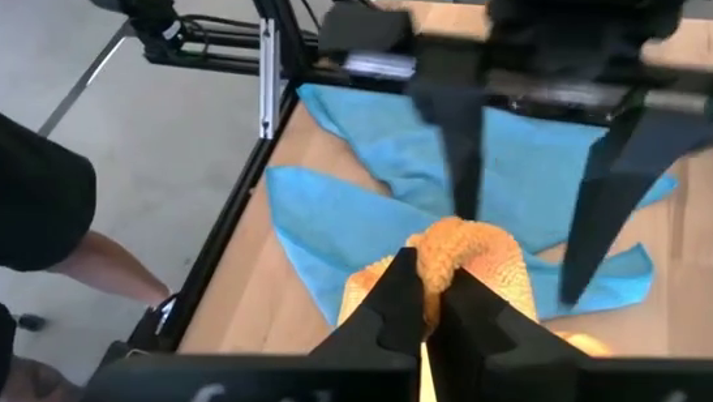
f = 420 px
<question>Between point <60, 33> and point <464, 148>, which is at greater depth? Reply in plain English.</question>
<answer>That's point <60, 33>.</answer>
<question>Compared with the person, is point <35, 124> farther from the camera?</question>
<answer>Yes</answer>
<question>does point <694, 135> sit further than 20 cm away from the lens</question>
<answer>No</answer>
